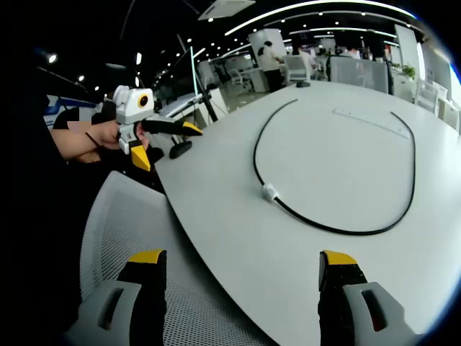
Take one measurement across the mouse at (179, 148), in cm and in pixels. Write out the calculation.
Real size ≈ 9.4 cm
Edges: (169, 156), (190, 141)
Size in pixels = √((190 − 169)² + (156 − 141)²) = 26 px
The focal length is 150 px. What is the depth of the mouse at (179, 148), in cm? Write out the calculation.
Depth = focal length × real size ÷ size in pixels = 150 × 9.4 ÷ 26 = 54.2 cm
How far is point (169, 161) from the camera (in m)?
0.53
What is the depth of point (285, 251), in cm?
18.7
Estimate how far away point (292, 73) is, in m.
2.40
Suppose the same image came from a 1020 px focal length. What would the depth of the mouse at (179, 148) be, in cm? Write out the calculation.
Depth = focal length × real size ÷ size in pixels = 1020 × 9.4 ÷ 26 = 368.8 cm
